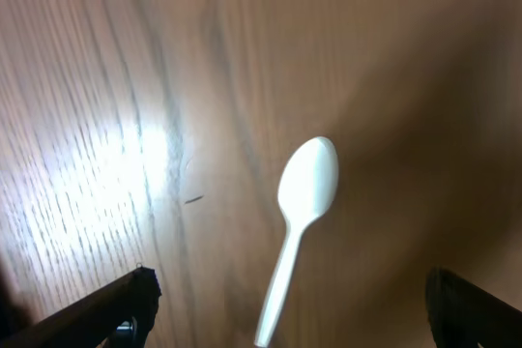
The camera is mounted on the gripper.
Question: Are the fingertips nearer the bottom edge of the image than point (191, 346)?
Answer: no

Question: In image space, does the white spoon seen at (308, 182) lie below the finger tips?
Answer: no

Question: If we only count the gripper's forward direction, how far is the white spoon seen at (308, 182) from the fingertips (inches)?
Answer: 5.0 in

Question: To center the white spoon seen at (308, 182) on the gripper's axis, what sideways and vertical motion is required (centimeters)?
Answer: 1.5 cm right; 3.1 cm down

